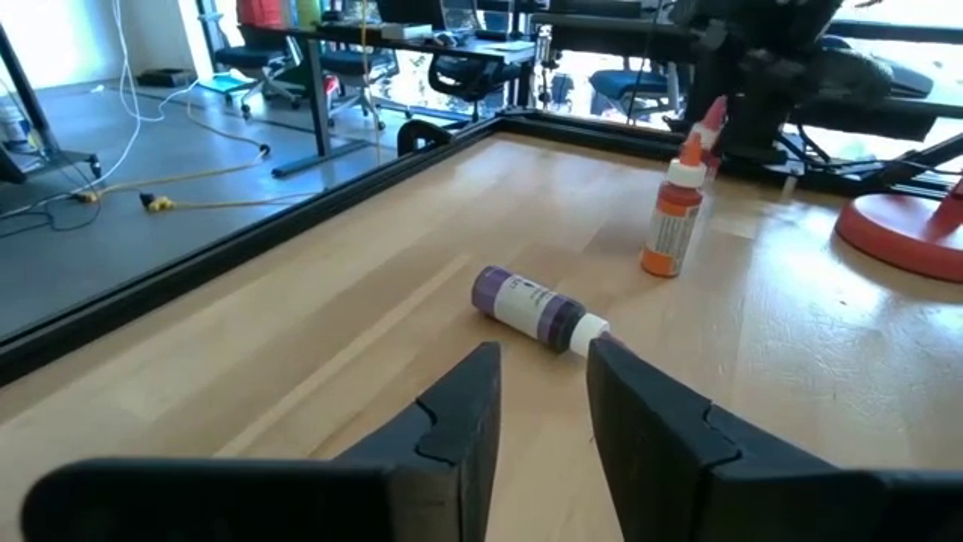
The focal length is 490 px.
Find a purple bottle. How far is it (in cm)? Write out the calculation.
Location: (549, 316)
Endpoints: (526, 333), (549, 289)
Size in the image = sqrt((549 - 526)^2 + (333 - 289)^2) = 50 px
True size: about 3.3 cm
Distance = focal length * true size / size in the image = 490 * 3.3 / 50 = 32.3 cm
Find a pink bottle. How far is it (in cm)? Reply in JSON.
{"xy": [707, 128], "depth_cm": 38.1}
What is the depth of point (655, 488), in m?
0.070
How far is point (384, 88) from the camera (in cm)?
364.4
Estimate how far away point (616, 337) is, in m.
0.345
